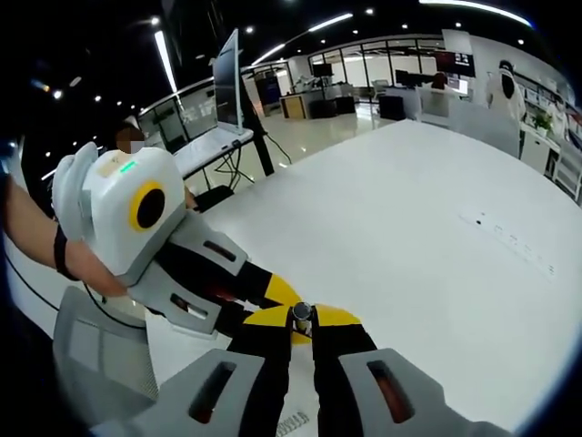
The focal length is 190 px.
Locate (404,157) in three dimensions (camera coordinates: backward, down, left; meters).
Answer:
(-0.461, -0.181, -0.293)

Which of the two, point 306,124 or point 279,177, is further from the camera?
point 306,124

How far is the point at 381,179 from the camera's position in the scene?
0.401 m

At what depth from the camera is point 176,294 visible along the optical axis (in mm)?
99

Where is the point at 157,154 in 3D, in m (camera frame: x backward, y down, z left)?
(-0.076, -0.036, 0.074)

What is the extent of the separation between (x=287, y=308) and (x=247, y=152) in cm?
340.4

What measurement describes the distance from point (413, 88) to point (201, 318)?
16.414ft

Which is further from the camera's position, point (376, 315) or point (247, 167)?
point (247, 167)

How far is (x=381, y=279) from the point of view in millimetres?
227

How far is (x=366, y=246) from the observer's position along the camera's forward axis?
0.275m

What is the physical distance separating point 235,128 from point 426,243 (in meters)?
0.423

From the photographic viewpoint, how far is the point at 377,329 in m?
0.181

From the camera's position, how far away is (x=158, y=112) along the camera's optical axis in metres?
3.978

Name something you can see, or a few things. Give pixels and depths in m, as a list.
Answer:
- metal pin [302,313]: 0.107 m

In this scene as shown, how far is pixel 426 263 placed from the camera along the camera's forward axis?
8.81 inches

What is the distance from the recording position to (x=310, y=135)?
3248mm

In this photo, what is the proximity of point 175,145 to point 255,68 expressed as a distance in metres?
3.388

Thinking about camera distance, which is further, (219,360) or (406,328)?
(406,328)
